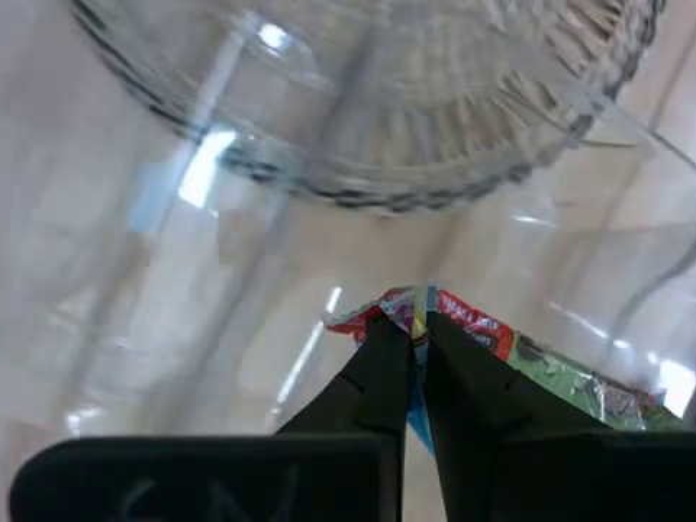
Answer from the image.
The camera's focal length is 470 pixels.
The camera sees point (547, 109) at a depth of 292 millimeters.
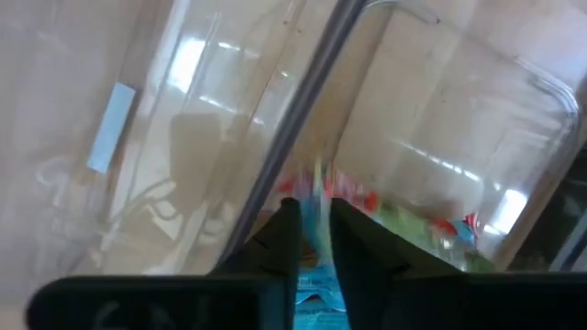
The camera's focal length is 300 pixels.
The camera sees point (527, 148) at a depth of 167 millimeters.
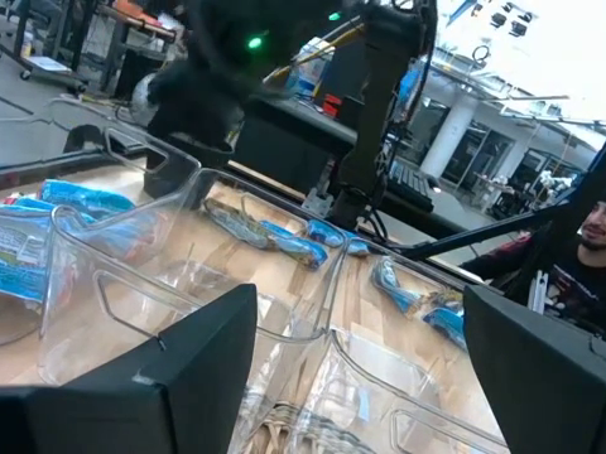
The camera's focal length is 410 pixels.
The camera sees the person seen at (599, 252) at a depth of 1348 millimeters.
